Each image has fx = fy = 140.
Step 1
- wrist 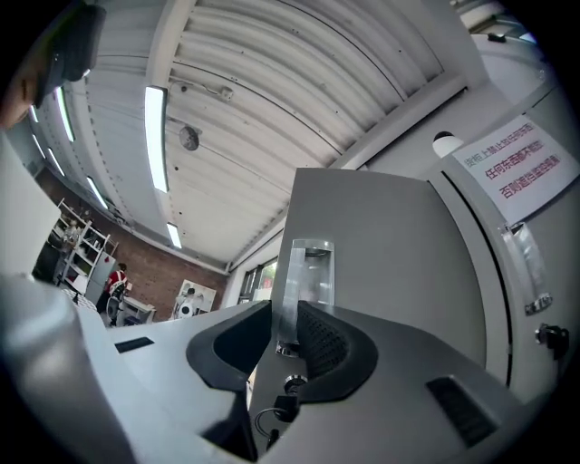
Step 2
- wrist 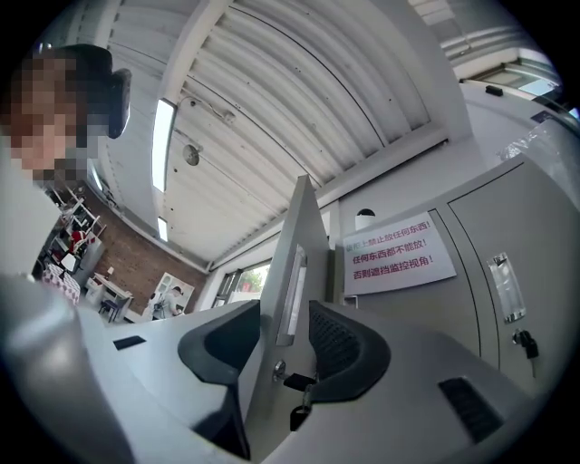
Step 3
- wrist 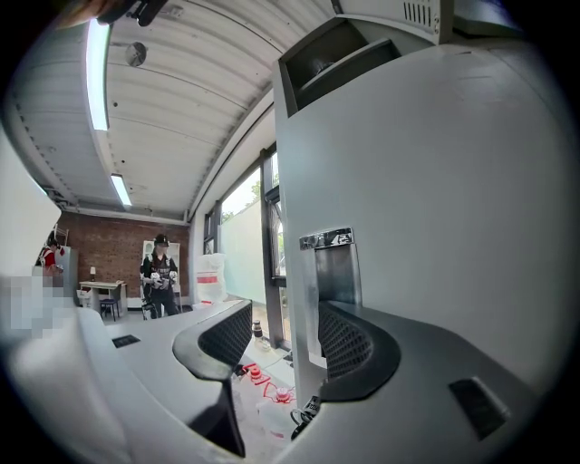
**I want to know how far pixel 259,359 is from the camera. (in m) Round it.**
Approximately 1.0 meters

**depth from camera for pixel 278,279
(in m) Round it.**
Approximately 1.2 meters

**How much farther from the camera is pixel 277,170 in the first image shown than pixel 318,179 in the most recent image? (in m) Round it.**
1.3 meters

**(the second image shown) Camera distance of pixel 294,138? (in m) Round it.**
Approximately 1.1 meters

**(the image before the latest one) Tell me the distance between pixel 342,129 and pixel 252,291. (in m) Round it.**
Approximately 2.5 meters

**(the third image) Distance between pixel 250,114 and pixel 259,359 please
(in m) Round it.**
Approximately 2.4 meters

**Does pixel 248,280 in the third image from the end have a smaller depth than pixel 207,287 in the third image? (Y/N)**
N

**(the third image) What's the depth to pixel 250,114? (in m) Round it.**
Approximately 1.1 meters

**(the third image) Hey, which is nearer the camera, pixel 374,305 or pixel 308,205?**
Pixel 374,305

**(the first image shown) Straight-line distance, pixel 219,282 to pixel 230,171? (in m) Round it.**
Approximately 3.6 meters

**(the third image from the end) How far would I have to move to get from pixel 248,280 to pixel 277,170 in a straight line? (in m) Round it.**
Approximately 2.8 meters

